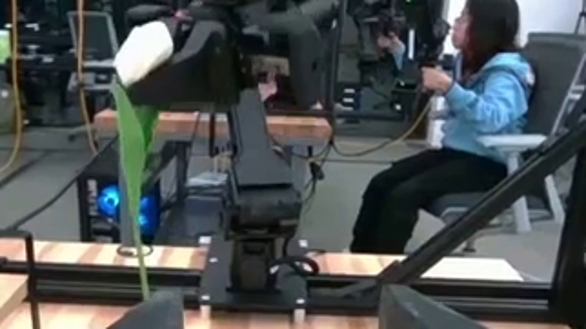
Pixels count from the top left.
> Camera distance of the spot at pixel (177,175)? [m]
3.00
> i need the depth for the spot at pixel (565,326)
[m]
0.69
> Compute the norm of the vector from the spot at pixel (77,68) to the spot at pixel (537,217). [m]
3.17
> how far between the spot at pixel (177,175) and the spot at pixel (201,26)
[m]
2.64
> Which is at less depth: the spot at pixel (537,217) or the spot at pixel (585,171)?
spot at pixel (585,171)
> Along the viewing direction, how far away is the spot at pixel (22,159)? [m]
4.23
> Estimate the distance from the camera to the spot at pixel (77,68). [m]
4.16
